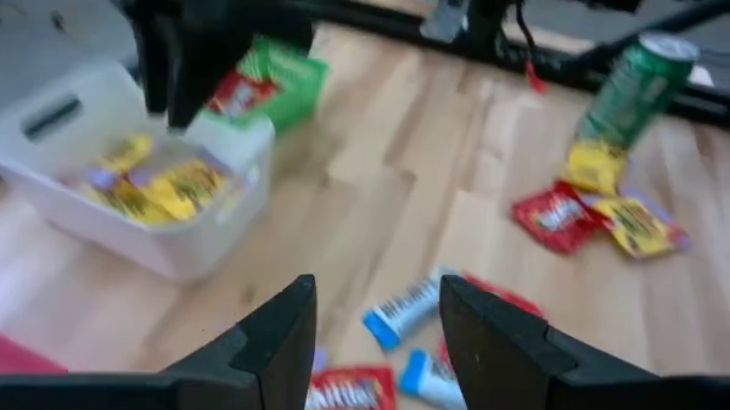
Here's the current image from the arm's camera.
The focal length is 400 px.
Question: Which side of the red packet at (552, 213), right or left from the camera's view, is farther from the yellow Sour Patch packet at (123, 198) for a hand to reach in?
Answer: Right

Question: A pointer held at the red packet at (552, 213) should indicate the yellow Sour Patch packet at (123, 198). Which way in the image does it aim horizontally, left or right?
Answer: Left

Question: For the white bin at (55, 132) to come late in a sideways sweep across the picture, which side should the sweep start on, left or right?
Answer: Right

Question: Would the white bin at (55, 132) be left of centre in a horizontally flipped copy of this image?
Answer: No

